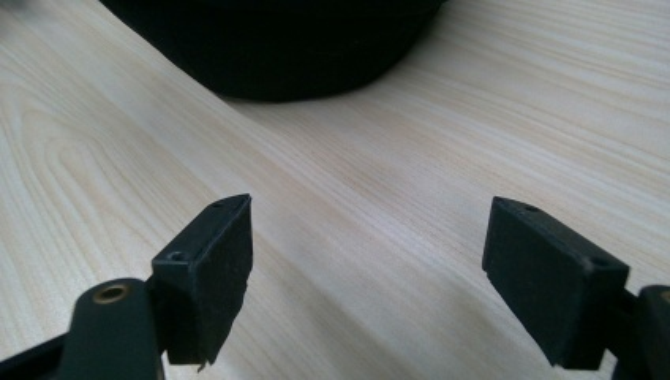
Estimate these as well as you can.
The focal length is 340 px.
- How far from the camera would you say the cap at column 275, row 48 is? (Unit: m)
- Approx. 0.149 metres.
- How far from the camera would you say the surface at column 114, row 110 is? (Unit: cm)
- Approx. 19.2 centimetres.
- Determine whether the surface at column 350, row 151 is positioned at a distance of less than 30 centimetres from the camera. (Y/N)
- Y.
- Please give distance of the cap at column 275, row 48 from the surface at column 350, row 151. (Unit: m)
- Approx. 0.055 metres.
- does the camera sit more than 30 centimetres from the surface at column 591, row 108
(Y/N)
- N.
